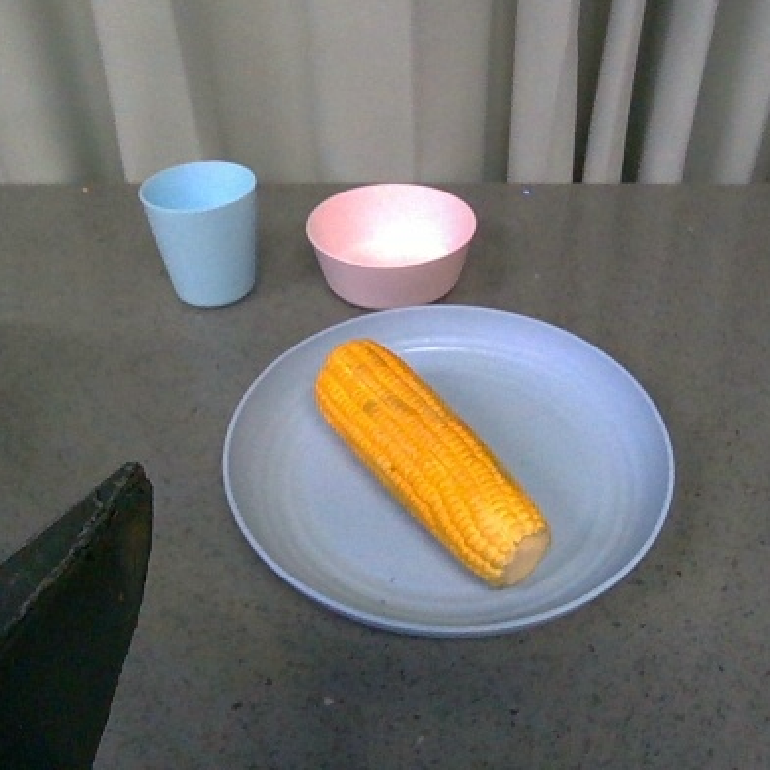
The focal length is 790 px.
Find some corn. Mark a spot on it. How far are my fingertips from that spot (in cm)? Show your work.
Where the fingertips would meet: pixel (471, 481), depth ≈ 10.0 cm
Corn: pixel (401, 429), depth ≈ 38.0 cm
Ahead = object depth - fingertip depth = 38.0 - 10.0 = 28.0 cm
Right of the fingertips ≈ -1.2 cm
Down from the fingertips ≈ 3.8 cm
Distance = √(ahead² + right² + down²) = √(28.0² + (-1.2)² + 3.8²) = 28.3 cm
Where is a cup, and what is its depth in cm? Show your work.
Pixel: (204, 255)
Opposite edges: (198, 162), (198, 305)
Apparent span = 305 - 162 = 143 px
Real span ≈ 10.1 cm
Depth = focal length × real span / apparent span = 790 × 10.1 / 143 = 55.8 cm
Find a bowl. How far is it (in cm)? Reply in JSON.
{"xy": [389, 241], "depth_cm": 60.1}
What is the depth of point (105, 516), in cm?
8.5
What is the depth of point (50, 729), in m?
0.076
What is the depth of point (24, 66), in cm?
66.6
